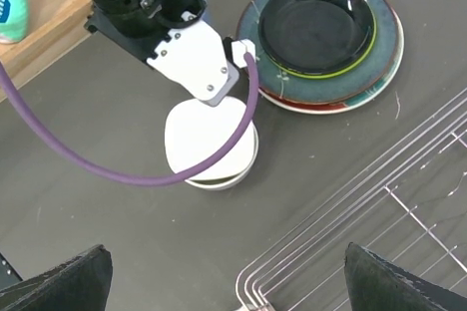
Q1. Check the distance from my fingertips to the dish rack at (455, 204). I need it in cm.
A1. roughly 41.4cm

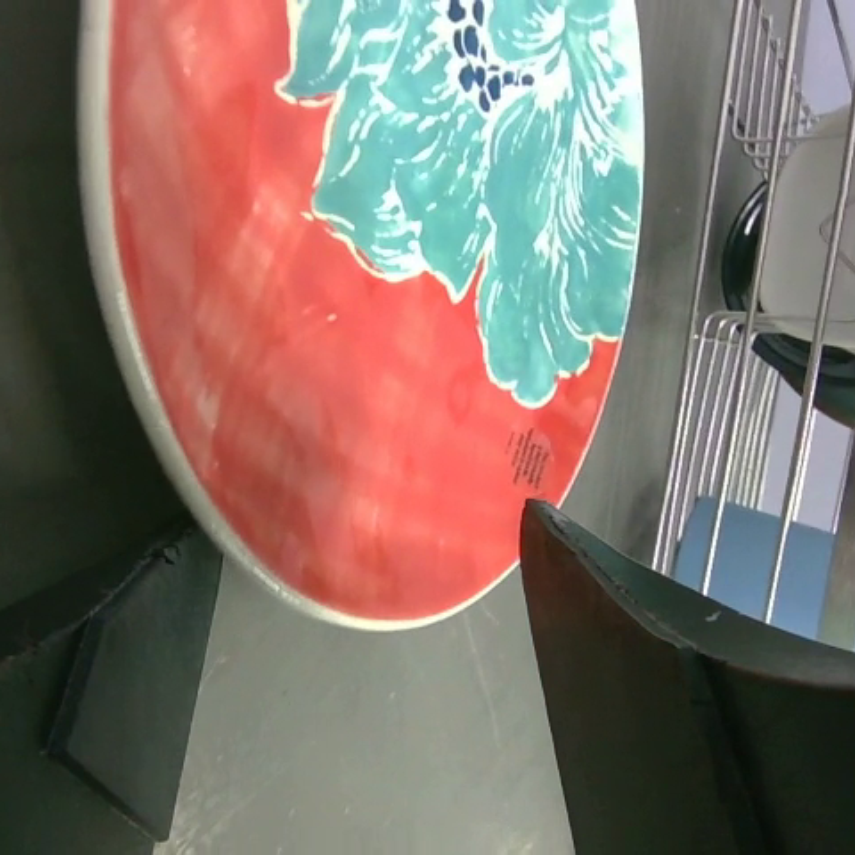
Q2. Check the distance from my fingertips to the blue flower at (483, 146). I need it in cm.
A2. roughly 11.7cm

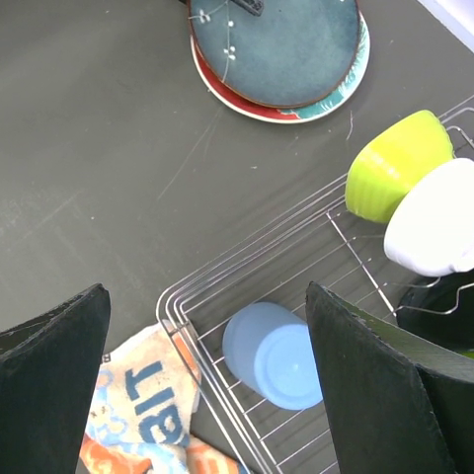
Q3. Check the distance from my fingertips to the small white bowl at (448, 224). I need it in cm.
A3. roughly 25.0cm

